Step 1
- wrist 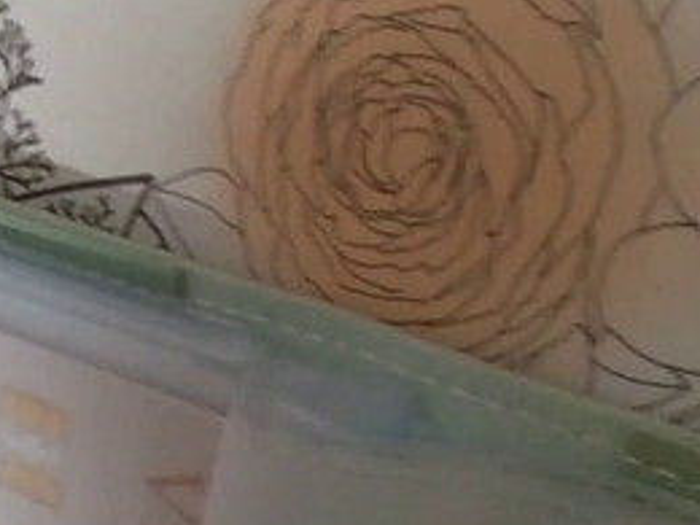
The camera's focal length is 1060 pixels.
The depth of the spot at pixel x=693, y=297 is 8.2 cm.
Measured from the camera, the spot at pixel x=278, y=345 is 9.4 cm away.
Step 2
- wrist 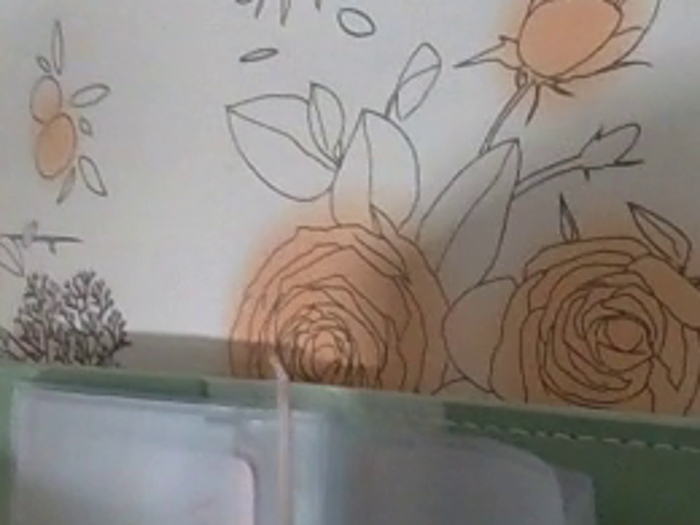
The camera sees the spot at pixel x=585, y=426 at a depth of 12.4 cm.
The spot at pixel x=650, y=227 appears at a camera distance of 12.4 cm.
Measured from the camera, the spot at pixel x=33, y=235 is 20.0 cm away.
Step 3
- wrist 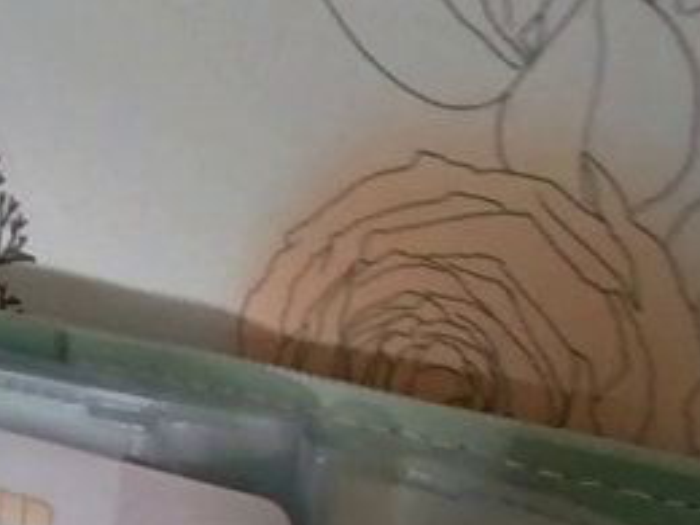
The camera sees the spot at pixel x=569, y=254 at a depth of 8.7 cm.
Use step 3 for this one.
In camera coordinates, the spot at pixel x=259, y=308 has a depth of 9.7 cm.
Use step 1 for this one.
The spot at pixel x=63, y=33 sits 11.0 cm from the camera.
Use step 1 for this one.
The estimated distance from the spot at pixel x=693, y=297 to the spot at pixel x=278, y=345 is 3.5 cm.
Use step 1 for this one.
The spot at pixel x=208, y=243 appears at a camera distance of 10.4 cm.
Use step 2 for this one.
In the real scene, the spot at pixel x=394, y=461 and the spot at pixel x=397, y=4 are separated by 6.5 cm, point to point.
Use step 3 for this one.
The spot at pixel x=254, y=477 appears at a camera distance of 9.3 cm.
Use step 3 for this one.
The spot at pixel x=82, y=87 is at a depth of 10.3 cm.
